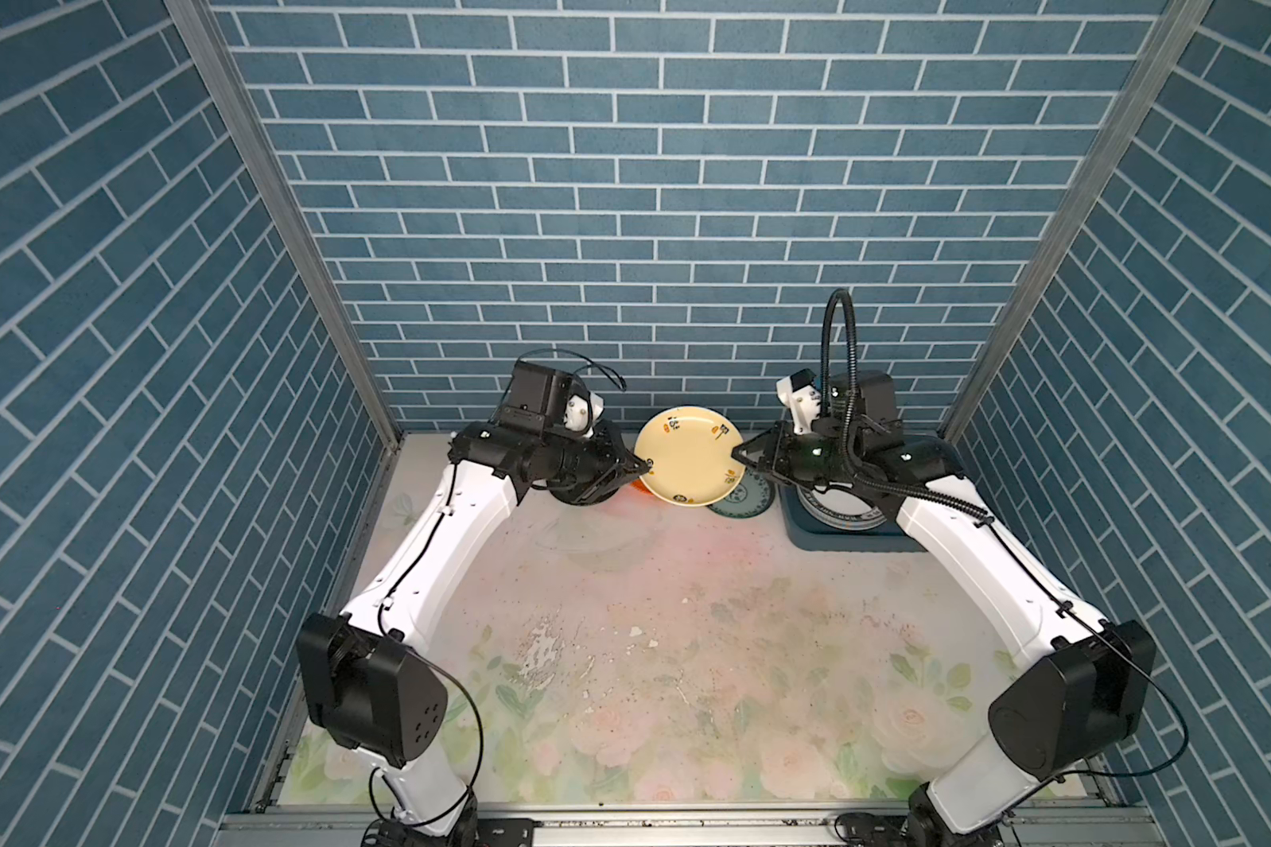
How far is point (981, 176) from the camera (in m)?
0.886
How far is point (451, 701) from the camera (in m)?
0.883
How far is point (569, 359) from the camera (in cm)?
114.3
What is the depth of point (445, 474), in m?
0.550
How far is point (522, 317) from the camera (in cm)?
107.7
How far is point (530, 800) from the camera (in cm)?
80.0
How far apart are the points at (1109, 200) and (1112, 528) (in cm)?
48.1
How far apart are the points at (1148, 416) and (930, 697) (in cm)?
49.2
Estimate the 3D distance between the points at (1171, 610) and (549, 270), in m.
1.022
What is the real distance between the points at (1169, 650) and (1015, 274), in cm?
63.3
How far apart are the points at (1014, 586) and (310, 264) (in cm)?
108.4
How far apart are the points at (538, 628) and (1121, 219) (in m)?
1.063
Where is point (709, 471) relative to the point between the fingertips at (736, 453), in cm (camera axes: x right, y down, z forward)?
-3.7, 2.4, 0.0
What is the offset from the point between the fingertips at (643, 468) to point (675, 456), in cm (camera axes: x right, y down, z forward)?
4.4, -1.6, 0.8
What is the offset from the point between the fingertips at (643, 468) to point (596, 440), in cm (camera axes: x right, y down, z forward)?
-5.8, -3.2, -7.7
